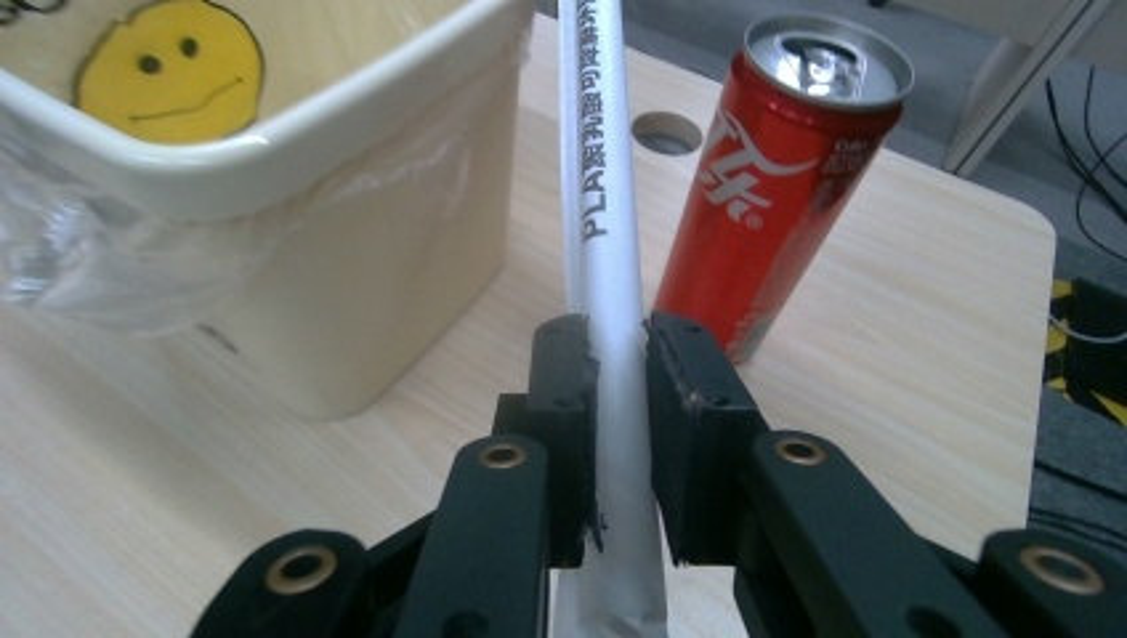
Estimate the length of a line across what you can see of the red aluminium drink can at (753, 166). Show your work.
Physical span ≈ 5.2 cm
Opposite edges: (708, 139), (835, 216)
Apparent span = sqrt((835 - 708)^2 + (216 - 139)^2) = 149 px
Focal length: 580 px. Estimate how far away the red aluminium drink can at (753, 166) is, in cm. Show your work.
Distance from the camera = focal length * physical span / apparent span = 580 * 5.2 / 149 = 20.2 cm
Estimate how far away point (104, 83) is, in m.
0.23
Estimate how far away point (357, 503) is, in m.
0.23
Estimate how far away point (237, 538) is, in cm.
22.2
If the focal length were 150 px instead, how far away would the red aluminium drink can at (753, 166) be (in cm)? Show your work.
Distance from the camera = focal length * physical span / apparent span = 150 * 5.2 / 149 = 5.2 cm
